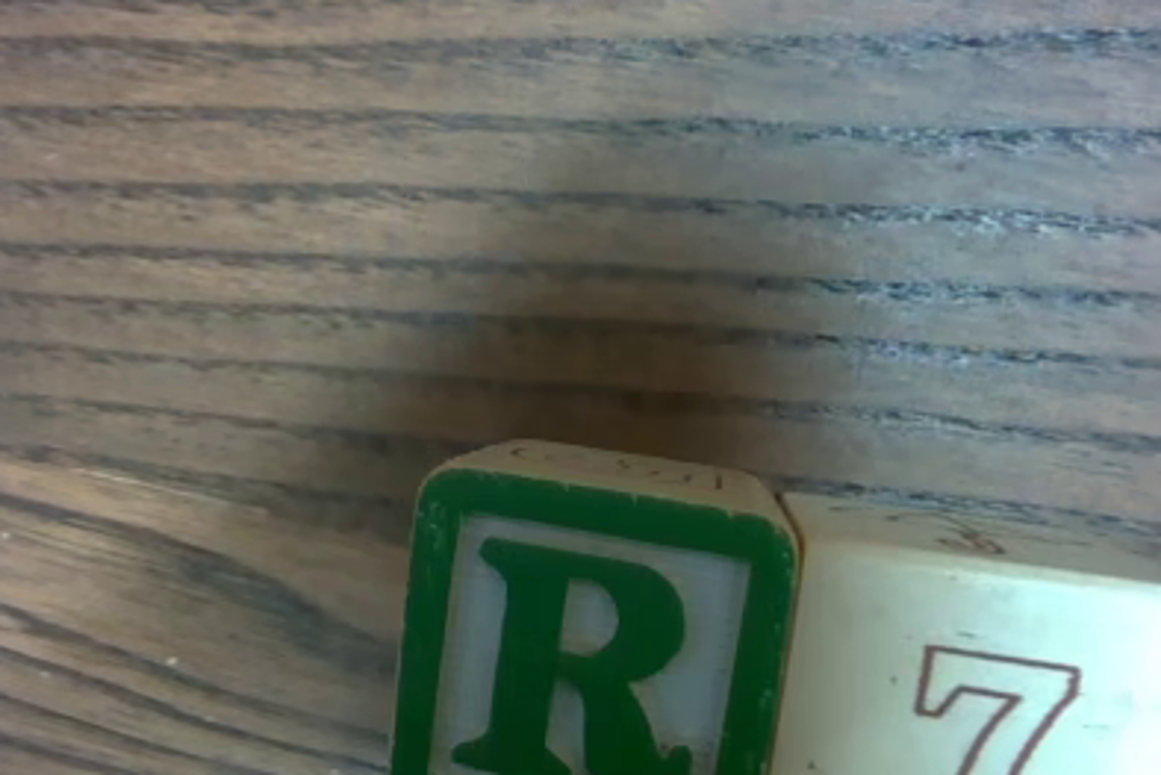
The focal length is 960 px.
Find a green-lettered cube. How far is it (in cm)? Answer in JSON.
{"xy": [605, 561], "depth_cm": 7.4}
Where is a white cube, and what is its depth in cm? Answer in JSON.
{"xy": [1003, 649], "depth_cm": 7.1}
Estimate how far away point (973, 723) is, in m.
0.07
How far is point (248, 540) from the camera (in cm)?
11.1
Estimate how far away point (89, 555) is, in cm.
11.4
